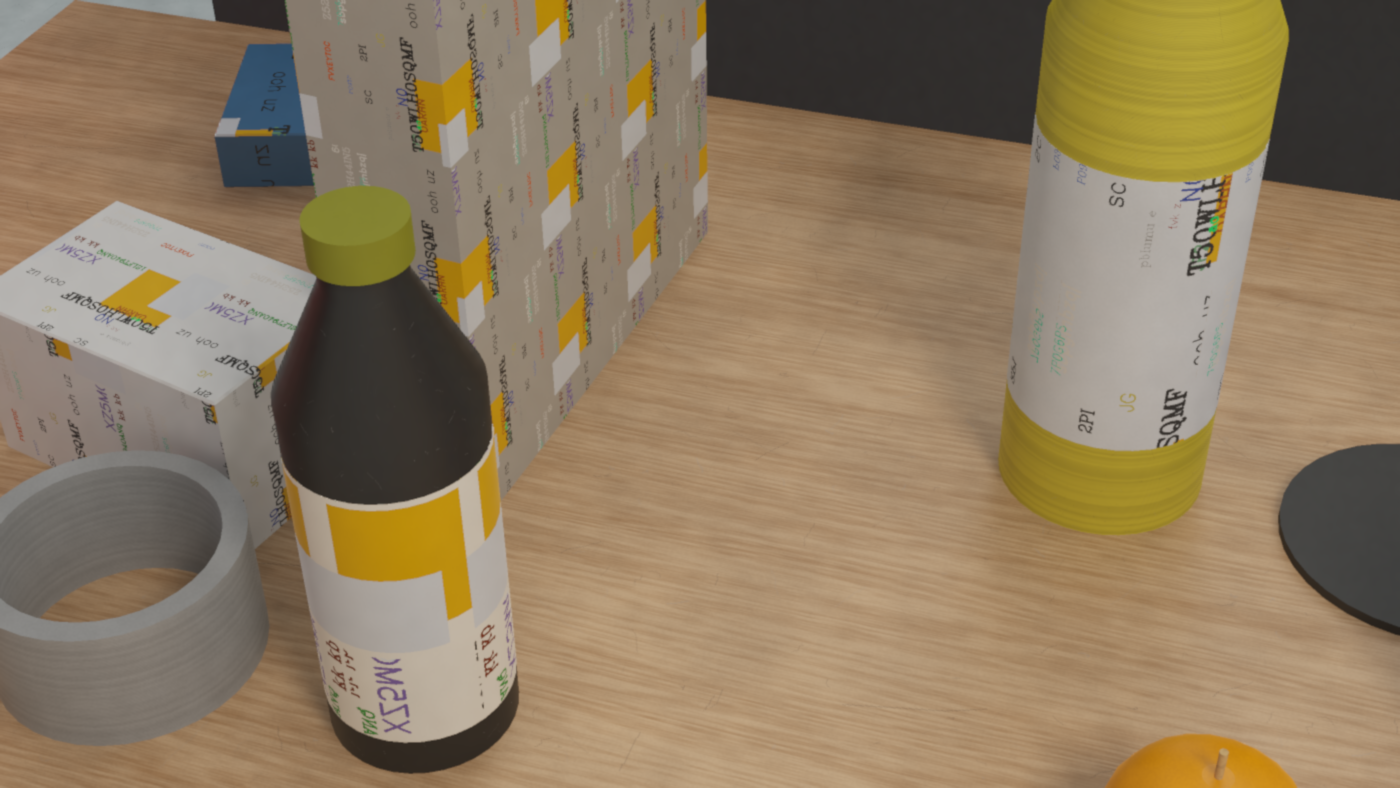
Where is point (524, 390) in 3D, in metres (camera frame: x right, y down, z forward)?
(-0.065, -0.001, 0.718)

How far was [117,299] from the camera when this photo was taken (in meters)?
0.70

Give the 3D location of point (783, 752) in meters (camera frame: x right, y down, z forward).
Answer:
(0.027, 0.115, 0.625)

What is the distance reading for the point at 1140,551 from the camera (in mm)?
698

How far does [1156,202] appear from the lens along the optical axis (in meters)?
0.62

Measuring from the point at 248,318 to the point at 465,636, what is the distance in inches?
6.70

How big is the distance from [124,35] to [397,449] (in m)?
0.56

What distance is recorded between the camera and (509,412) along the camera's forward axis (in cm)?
71.0

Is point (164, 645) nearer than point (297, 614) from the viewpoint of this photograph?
Yes

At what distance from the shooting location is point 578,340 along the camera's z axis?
0.75 m

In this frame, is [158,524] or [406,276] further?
[158,524]

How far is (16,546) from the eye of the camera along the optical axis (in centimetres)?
65.6

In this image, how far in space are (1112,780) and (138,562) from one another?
0.35 metres

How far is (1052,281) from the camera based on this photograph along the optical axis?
0.66 m

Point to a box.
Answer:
(151, 351)

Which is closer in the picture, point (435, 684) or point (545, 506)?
point (435, 684)

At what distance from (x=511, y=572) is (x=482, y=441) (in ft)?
0.46

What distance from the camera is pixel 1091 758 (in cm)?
62.2
